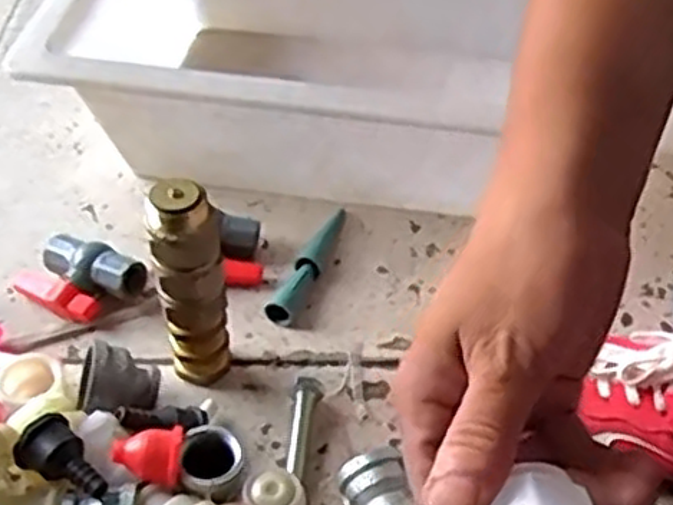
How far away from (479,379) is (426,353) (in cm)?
2.6

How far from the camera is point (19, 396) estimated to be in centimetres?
55.3

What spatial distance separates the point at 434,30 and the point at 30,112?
0.370 m

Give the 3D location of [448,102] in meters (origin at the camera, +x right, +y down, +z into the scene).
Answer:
(0.102, -0.134, 0.833)

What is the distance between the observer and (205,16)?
0.878 meters

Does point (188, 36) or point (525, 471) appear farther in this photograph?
point (188, 36)

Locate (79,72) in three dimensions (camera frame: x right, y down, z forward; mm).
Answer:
(-170, -118, 624)

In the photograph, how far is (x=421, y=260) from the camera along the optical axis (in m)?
0.676

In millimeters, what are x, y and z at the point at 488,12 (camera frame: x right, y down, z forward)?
(142, -221, 862)

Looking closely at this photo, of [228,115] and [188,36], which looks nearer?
[228,115]

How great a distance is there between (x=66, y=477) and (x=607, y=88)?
0.347 metres

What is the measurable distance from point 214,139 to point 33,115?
0.209 metres

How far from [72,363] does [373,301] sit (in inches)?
8.24

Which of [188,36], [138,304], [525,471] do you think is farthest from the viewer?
[188,36]

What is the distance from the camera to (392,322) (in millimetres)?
629

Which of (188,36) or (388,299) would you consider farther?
(188,36)

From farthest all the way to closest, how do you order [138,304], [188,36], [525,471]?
[188,36], [138,304], [525,471]

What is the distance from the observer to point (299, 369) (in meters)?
0.600

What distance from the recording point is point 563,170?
0.284 m

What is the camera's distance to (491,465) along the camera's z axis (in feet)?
0.834

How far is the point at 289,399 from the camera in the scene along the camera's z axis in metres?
0.575

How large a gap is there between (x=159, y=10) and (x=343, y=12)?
6.65 inches

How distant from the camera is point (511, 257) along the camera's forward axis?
0.276 m
